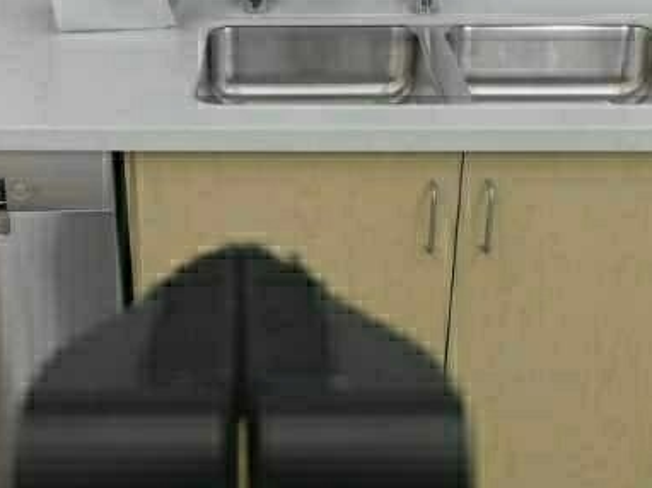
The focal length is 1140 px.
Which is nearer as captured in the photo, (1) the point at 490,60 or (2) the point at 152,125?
(2) the point at 152,125

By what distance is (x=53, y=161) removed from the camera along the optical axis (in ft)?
4.707

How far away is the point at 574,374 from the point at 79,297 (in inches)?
27.41

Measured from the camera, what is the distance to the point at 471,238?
1510mm

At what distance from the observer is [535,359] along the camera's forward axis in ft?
5.251

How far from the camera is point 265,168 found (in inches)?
57.59

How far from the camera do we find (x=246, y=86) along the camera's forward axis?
6.000 ft

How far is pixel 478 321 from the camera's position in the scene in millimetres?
1571

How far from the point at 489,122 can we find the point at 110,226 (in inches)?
19.95

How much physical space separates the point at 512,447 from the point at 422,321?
25.7 centimetres

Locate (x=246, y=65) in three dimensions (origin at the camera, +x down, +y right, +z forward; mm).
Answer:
(-287, -128, 1819)

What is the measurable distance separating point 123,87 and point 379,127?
0.365 meters

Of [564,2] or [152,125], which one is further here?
[564,2]

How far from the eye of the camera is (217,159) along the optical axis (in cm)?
145.5

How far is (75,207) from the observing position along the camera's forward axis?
146.7cm

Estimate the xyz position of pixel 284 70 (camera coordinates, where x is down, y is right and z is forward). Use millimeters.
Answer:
(-280, -67, 1825)

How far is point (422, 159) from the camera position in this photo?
1456mm

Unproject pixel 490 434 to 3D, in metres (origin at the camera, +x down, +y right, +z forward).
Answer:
(0.276, 0.238, 1.662)

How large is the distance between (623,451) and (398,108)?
0.618 meters

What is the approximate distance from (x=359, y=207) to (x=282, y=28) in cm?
43.7
